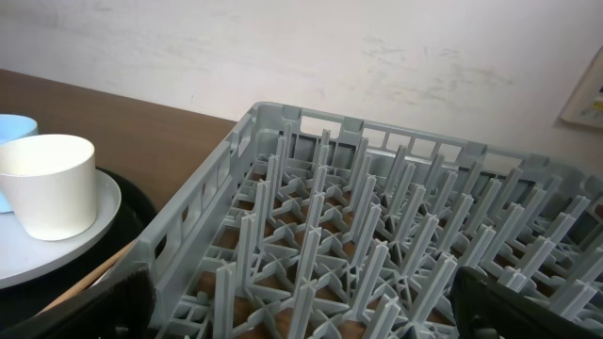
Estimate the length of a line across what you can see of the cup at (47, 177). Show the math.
True span ≈ 10.3 cm
Edges: (45, 134), (51, 240)
Span in the image = √((51 - 45)² + (240 - 134)²) = 106 px
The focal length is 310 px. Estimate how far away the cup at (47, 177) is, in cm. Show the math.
Depth = focal length × true span / span in the image = 310 × 10.3 / 106 = 30.1 cm
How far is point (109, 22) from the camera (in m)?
0.603
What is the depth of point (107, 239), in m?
0.310
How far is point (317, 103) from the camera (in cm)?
59.3
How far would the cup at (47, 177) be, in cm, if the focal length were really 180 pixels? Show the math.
Depth = focal length × true span / span in the image = 180 × 10.3 / 106 = 17.5 cm
